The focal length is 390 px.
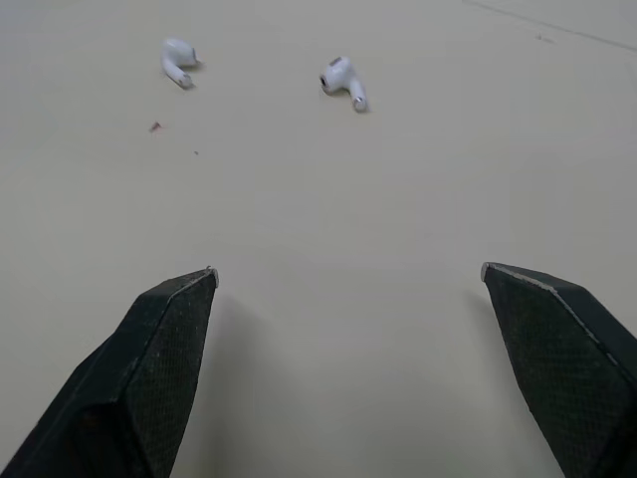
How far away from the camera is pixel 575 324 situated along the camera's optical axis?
66 millimetres

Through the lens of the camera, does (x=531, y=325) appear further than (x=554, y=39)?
No

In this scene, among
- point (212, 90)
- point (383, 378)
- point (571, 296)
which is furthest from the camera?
point (212, 90)

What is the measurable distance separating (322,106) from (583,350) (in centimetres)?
14.7

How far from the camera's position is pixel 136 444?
6.0cm

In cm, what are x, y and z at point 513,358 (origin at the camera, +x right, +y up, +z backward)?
(4.3, -2.6, -8.5)

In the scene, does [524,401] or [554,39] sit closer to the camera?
[524,401]

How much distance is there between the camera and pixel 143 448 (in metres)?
0.061

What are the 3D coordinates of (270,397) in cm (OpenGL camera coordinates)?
(-1.2, -4.0, -9.9)

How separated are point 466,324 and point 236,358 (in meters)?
0.063

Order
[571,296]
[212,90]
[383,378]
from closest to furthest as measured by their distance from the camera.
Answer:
[571,296], [383,378], [212,90]

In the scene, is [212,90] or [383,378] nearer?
[383,378]

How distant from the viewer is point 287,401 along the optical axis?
0.099 metres

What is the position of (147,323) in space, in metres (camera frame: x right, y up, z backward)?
(-0.030, -0.014, -0.067)

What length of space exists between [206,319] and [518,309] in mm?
71

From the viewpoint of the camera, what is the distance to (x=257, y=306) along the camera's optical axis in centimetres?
11.5

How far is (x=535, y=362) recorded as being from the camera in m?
0.077

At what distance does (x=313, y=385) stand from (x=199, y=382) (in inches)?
1.14

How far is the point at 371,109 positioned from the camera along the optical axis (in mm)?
179

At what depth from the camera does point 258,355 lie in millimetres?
107

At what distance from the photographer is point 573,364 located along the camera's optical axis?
0.217 feet
